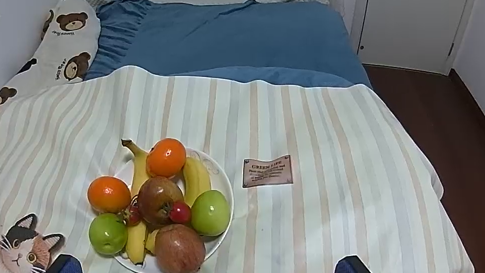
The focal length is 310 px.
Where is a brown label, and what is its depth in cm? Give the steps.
Pixel: (268, 173)
Edges: (242, 173), (292, 169)
Apparent size = √((292 - 242)² + (173 - 169)²) = 50 px
Physical size ≈ 7.9 cm
Distance = focal length × physical size / apparent size = 310 × 7.9 / 50 = 49.0 cm
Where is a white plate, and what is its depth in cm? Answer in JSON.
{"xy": [222, 183], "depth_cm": 47.9}
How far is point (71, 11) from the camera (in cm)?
144.2
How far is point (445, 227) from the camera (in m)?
0.351
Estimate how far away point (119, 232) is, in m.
0.437
